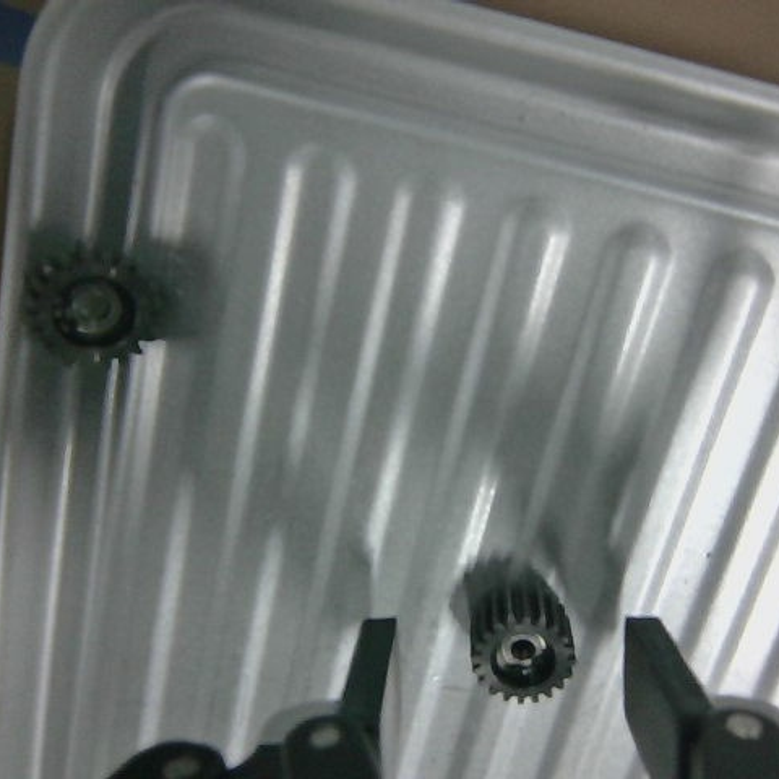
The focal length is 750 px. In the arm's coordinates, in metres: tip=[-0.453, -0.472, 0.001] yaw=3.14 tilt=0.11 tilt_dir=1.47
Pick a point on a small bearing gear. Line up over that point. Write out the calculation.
Small bearing gear: pixel (515, 645)
Going straight down, the gripper lands at: (510, 661)
Error right in the picture ~ 0.001 m
Error up in the picture ~ 0.005 m
Picture right, in the arm's axes = (cos(yaw), sin(yaw)) = (cos(3.14), sin(3.14)) = (-1.000, 0.002)
Picture up, in the arm's axes = (-sin(yaw), cos(yaw)) = (-0.002, -1.000)
Move = error right * picture right + error up * picture up = 0.001 * (-1.000, 0.002) + 0.005 * (-0.002, -1.000) = (-0.001, -0.005) m
Target = tip + move = (-0.453, -0.472) + (-0.001, -0.005) = (-0.454, -0.477) m
Distance to move = sqrt((-0.001)**2 + (-0.005)**2) = 0.005 m
Lined up already (within 0.02 m)? 0.005 < 0.02, so yes
